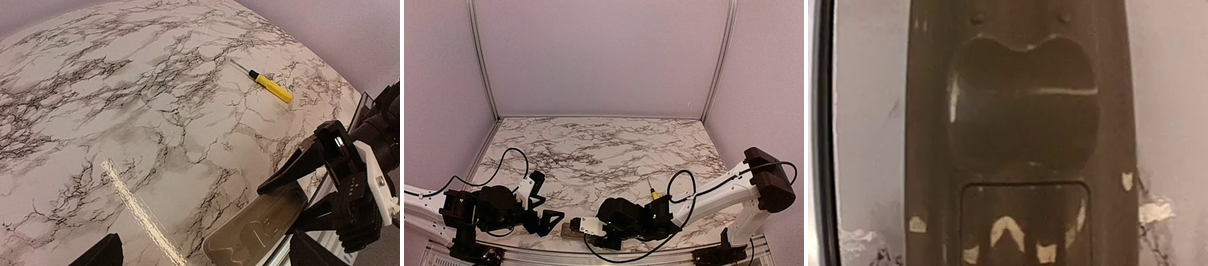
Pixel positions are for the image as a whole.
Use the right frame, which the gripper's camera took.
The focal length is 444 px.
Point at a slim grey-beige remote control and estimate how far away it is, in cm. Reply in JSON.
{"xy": [1022, 177], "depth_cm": 7.9}
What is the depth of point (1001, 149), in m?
0.080
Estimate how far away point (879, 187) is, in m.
0.137
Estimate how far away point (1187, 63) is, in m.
0.178
